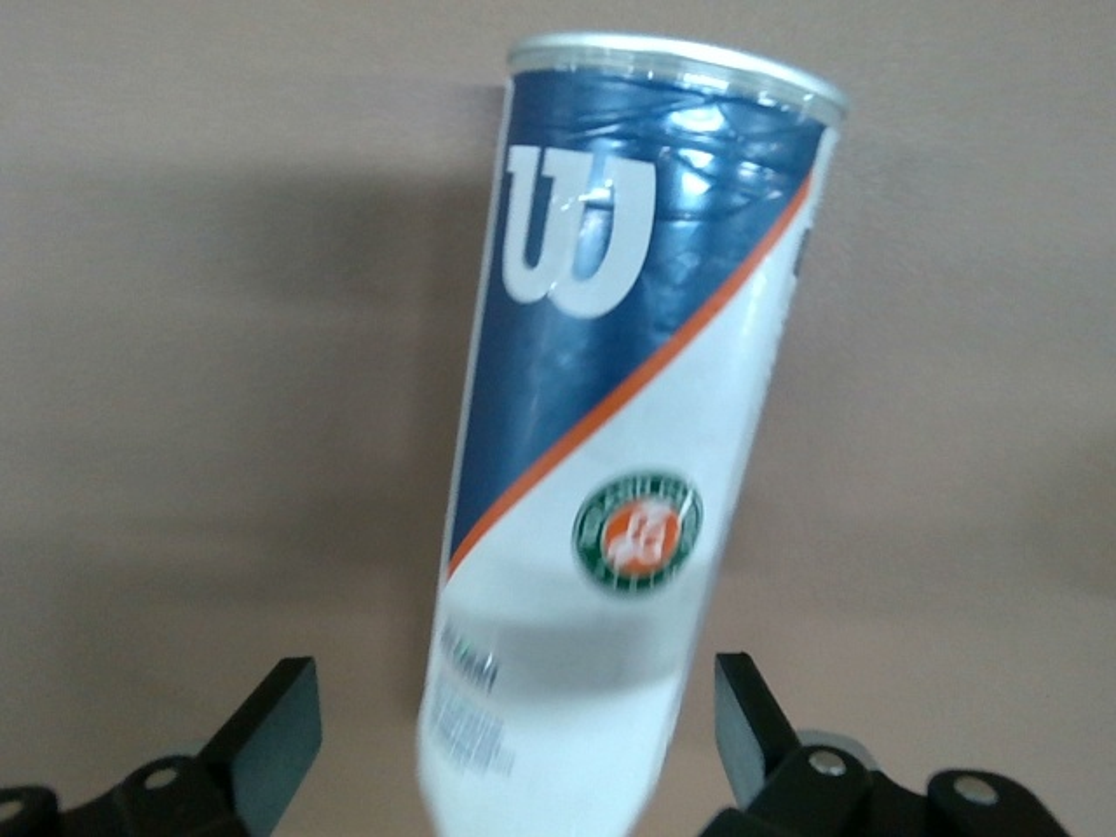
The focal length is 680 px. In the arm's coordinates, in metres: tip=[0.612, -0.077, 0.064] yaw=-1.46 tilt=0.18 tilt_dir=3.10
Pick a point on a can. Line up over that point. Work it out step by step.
Can: at (619, 438)
Spot straight below the gripper: (517, 666)
Error right in the picture ≈ 0.023 m
Error up in the picture ≈ 0.061 m
Picture right, in the arm's axes = (cos(yaw), sin(yaw)) = (cos(-1.46), sin(-1.46)) = (0.111, -0.994)
Picture up, in the arm's axes = (-sin(yaw), cos(yaw)) = (0.994, 0.111)
Move = error right × picture right + error up × picture up = 0.023 × (0.111, -0.994) + 0.061 × (0.994, 0.111) = (0.063, -0.016) m
Target = tip + move = (0.612, -0.077) + (0.063, -0.016) = (0.675, -0.093) m
Distance to move = √(0.063² + (-0.016)²) = 0.065 m
Lined up already (within 0.02 m)? 0.065 ≥ 0.02, so no
